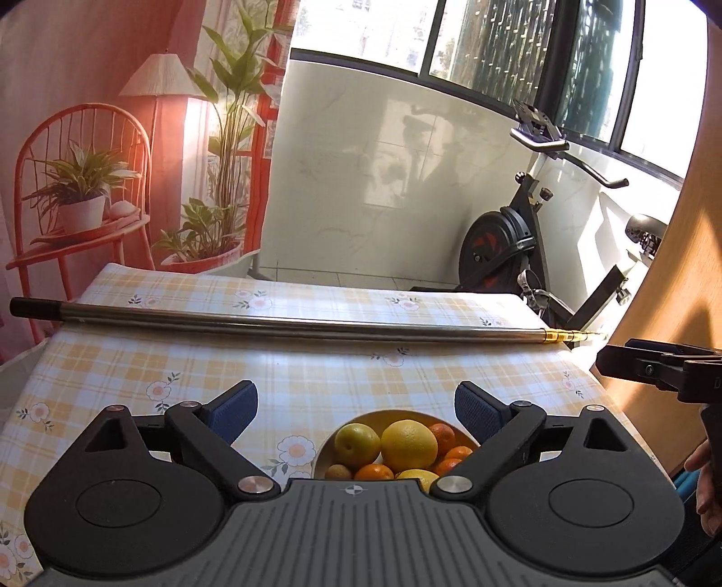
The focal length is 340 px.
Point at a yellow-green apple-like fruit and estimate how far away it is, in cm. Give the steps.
Location: (356, 444)
Edge pixels: (334, 435), (378, 456)
Size in the image = √((378 - 334)² + (456 - 435)²) = 49 px
True size ≈ 4.7 cm
Distance = focal length · true size / size in the image = 340 · 4.7 / 49 = 32.6 cm
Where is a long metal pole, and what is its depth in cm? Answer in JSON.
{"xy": [289, 325], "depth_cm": 46.7}
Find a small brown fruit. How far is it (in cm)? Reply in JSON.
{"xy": [339, 472], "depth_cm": 28.9}
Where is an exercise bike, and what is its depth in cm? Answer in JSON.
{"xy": [510, 244], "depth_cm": 128.4}
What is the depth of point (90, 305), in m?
0.390
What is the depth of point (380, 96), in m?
1.254
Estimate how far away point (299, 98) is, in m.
1.199
